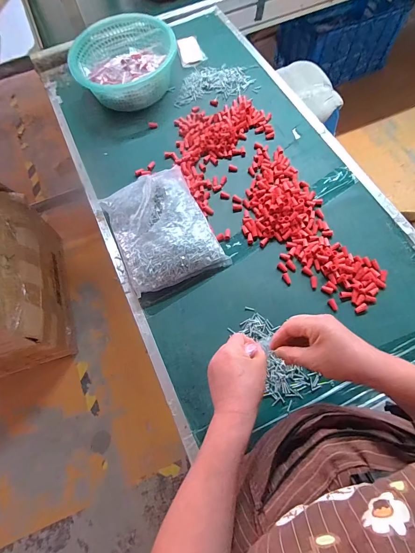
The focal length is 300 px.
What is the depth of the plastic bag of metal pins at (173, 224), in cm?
64.5
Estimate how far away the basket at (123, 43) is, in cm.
81.9
